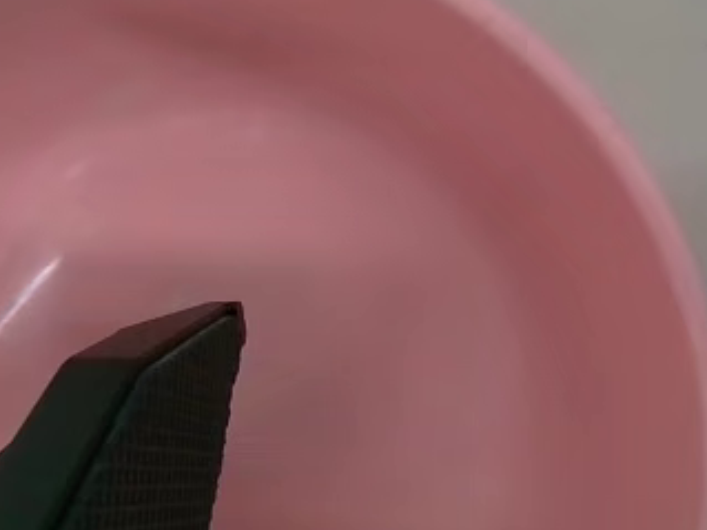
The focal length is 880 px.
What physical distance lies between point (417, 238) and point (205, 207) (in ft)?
0.123

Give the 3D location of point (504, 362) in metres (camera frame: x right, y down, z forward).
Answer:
(0.026, 0.017, 0.148)

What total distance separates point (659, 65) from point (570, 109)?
0.038 meters

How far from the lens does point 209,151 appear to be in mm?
153

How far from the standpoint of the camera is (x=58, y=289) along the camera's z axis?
0.531 feet

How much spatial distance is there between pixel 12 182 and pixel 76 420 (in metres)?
0.095

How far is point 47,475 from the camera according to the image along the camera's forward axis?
0.067 m

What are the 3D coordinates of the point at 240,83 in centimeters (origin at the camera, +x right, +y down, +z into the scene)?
(-1.8, -3.0, 14.6)

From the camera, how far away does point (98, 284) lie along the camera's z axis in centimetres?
16.1

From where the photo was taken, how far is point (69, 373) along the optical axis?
79 mm

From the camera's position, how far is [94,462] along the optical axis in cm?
6.8

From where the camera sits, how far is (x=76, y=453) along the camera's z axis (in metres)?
0.068

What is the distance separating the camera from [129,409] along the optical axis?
0.241ft

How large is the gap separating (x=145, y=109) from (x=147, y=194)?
0.048 feet

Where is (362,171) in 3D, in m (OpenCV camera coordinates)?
(0.002, -0.016, 0.148)

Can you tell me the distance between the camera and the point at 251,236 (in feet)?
0.506
